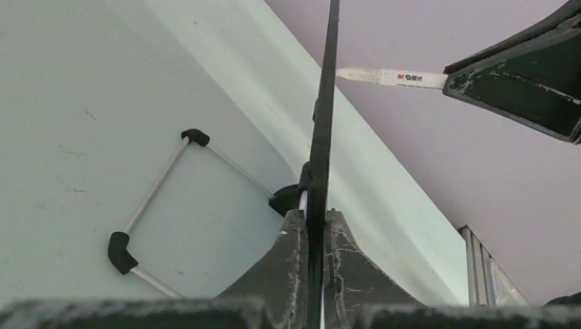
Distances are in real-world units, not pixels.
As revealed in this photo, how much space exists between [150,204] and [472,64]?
0.23 metres

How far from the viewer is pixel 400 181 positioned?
71.0 centimetres

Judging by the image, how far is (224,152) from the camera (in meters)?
0.42

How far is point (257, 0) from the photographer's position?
72.9 cm

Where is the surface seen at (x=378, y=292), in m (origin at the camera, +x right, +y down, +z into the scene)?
(0.016, 0.023, 0.080)

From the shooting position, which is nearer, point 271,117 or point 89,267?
point 89,267

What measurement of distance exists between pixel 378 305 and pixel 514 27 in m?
0.73

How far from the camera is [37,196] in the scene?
268 mm

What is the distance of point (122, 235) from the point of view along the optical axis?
0.29 meters

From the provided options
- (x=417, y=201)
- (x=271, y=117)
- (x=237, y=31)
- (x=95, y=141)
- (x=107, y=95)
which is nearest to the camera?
(x=95, y=141)

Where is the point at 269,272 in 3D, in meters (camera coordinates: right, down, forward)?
(-0.004, 0.022, 0.092)

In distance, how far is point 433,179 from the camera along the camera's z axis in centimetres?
81.4

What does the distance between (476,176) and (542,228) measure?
158 millimetres

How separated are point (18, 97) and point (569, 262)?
88.1cm

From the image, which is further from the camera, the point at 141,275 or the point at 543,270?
the point at 543,270

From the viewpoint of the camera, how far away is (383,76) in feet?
0.94

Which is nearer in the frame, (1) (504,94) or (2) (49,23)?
(1) (504,94)

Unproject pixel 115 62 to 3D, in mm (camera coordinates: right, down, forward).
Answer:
(-144, -85, 387)

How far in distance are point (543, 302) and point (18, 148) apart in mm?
904

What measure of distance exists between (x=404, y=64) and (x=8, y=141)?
0.61 m

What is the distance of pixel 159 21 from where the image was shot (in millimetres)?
475

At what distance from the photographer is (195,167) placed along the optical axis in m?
0.38

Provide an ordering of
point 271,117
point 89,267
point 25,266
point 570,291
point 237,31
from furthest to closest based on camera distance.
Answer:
1. point 570,291
2. point 237,31
3. point 271,117
4. point 89,267
5. point 25,266
